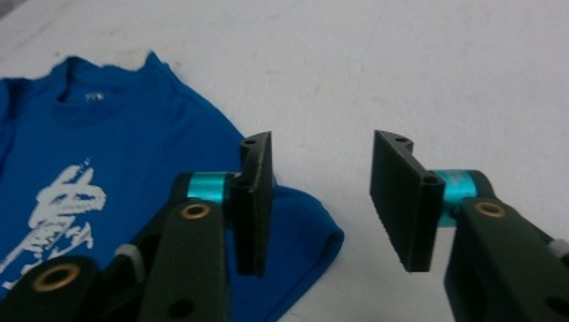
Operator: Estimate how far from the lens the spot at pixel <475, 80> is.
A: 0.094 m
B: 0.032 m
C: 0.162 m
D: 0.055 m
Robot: C: 0.162 m
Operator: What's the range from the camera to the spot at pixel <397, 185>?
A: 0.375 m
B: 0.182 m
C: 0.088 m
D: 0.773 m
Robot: C: 0.088 m
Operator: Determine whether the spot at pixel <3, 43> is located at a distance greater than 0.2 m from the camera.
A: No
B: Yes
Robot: B: Yes
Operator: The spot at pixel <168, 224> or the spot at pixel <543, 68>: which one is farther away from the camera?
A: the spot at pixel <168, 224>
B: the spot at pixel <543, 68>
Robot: B: the spot at pixel <543, 68>
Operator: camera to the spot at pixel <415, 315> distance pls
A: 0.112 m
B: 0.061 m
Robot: A: 0.112 m
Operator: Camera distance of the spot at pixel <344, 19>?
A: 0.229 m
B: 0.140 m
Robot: A: 0.229 m
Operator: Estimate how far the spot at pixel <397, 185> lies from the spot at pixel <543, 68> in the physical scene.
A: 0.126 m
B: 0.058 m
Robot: A: 0.126 m
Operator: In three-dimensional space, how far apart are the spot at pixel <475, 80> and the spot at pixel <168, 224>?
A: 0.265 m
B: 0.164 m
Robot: B: 0.164 m
